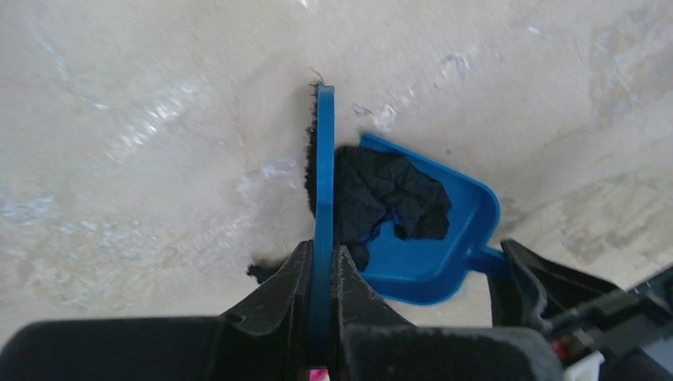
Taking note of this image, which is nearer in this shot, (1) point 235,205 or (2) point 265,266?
(1) point 235,205

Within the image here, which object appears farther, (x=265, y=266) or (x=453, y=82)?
(x=265, y=266)

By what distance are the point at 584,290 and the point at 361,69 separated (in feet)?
0.645

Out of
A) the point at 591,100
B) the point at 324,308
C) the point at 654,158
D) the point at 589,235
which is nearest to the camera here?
the point at 324,308

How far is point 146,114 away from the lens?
0.201 meters

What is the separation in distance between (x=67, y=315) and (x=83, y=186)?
0.114 metres

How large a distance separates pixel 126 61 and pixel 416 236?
0.689 feet

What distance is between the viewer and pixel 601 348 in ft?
0.504

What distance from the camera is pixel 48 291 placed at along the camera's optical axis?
0.795ft

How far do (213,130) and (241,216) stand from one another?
64 millimetres

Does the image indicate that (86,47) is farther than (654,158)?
No

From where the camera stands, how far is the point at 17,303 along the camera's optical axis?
24.2 cm

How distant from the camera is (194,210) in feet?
0.772

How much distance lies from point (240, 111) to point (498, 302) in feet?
0.720

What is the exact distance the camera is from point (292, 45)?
19.9 cm

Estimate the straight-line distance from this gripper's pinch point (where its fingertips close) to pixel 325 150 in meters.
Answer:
0.043

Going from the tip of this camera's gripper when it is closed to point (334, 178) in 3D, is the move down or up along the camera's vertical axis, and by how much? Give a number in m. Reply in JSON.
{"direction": "up", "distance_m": 0.034}

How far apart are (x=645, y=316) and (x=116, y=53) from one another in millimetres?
326

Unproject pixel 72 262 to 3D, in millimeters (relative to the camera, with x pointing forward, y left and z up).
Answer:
(235, 188, -48)

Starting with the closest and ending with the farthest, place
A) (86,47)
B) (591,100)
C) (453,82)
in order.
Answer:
1. (86,47)
2. (453,82)
3. (591,100)

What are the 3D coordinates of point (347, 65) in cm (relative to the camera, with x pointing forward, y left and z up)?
(21.0, -0.3, 7.9)

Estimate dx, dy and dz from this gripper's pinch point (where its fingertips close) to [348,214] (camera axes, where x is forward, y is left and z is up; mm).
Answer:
(82, -12, 10)

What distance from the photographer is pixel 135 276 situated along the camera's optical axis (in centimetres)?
25.0

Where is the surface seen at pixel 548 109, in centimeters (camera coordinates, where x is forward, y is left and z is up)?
(25.1, -15.3, 6.2)

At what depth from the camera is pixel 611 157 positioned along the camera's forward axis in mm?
284

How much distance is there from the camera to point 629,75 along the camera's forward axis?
0.822 ft

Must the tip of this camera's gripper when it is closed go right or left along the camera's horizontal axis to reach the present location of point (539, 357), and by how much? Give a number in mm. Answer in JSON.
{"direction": "right", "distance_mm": 26}
